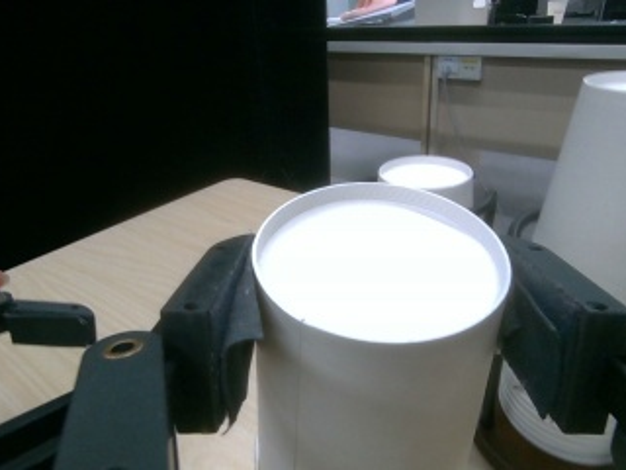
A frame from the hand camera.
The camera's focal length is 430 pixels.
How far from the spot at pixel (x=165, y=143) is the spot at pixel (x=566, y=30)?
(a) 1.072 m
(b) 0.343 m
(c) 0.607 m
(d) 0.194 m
a
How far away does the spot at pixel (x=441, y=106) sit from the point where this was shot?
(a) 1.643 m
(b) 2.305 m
a
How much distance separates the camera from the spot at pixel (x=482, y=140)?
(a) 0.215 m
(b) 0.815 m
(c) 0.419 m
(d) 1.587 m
d
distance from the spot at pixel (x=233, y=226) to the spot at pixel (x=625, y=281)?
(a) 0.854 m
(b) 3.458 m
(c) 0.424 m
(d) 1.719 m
c
